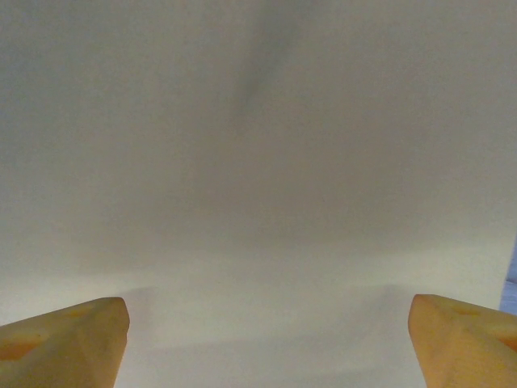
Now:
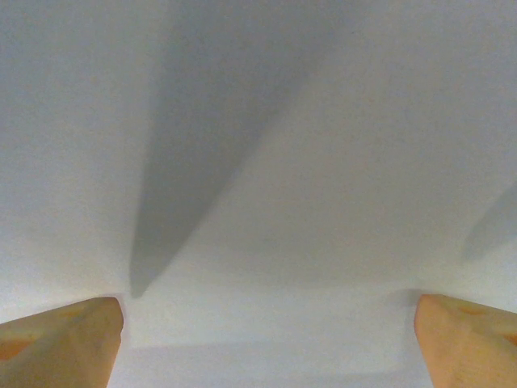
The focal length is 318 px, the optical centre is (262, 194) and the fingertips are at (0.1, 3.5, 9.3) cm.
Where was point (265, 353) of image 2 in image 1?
[265, 347]
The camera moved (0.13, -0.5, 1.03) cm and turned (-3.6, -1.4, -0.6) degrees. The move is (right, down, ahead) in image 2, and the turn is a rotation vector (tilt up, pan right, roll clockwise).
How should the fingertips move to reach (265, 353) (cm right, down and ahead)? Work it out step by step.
Match in image 1: (265, 347)
Lens distortion: small
With the camera's turn undone = (265, 347) rotated by (3.6, 1.4, 0.6) degrees = (271, 323)
Disparity in y = 323 - 353 = -30 px
Pixels from centre = 323 - 194 = 129 px
Depth = (focal length * move down - pixels from centre * move ahead) / disparity = (318 * (-0.5) - 129 * 1.03) / (-30) = (-159 - 132.87) / (-30) = -291.87 / (-30) = 9.7 cm
Right of the camera = (x - centre x) * depth / focal length = (265 - 262) * 9.7 / 318 = 0.1 cm
Down from the camera = (y - centre y) * depth / focal length = (353 - 194) * 9.7 / 318 = 4.8 cm
Offset = (right, down, depth) - fingertips = (0.1, 4.8, 9.7) - (0.1, 3.5, 9.3) = (0.0, 1.3, 0.4) cm
Between the fingers? maybe
